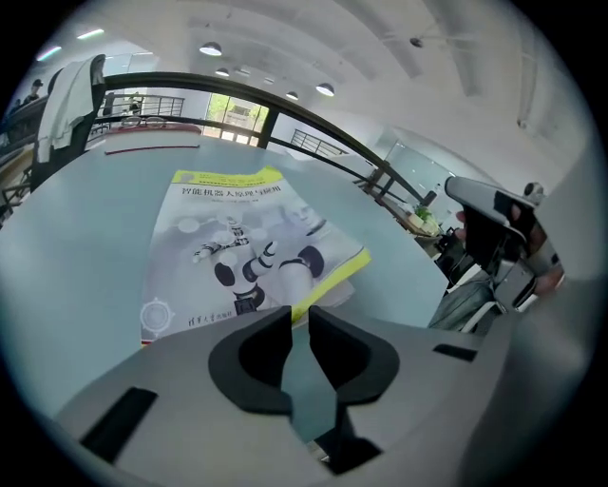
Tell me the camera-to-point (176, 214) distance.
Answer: Maybe 12.5 centimeters.
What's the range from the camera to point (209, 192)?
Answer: It's 17.4 centimeters away.
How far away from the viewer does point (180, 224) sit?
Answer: Somewhere near 12.0 centimeters.
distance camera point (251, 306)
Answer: It's about 11.1 centimeters away.
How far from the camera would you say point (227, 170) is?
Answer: 28.8 centimeters or so.
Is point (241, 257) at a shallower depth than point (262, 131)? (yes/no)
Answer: Yes.
